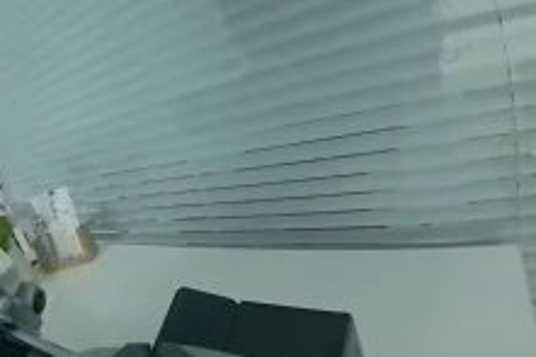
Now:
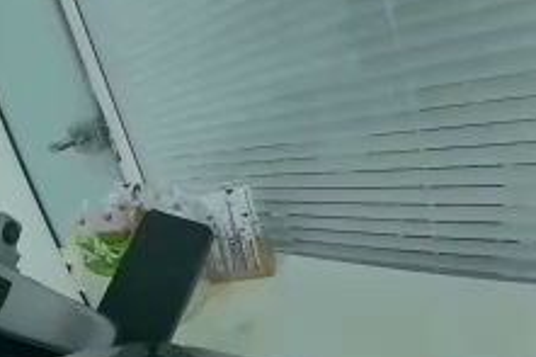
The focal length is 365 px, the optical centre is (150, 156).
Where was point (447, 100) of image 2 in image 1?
[192, 101]
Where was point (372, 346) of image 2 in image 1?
[143, 307]
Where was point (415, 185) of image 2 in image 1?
[186, 174]
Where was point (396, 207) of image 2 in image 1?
[177, 194]
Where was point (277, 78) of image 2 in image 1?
[77, 94]
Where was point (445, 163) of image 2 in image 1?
[202, 153]
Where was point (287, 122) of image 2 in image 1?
[89, 130]
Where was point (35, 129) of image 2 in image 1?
out of view
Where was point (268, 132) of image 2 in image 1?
[78, 139]
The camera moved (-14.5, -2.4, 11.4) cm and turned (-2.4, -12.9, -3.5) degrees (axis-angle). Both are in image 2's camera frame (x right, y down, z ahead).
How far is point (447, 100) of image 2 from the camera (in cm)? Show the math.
Match in image 1: (192, 101)
Lens distortion: too large to triangulate
Estimated depth ~ 31.0 cm
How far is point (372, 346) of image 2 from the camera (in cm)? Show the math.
Match in image 1: (143, 307)
Lens distortion: too large to triangulate
Estimated depth ~ 31.2 cm
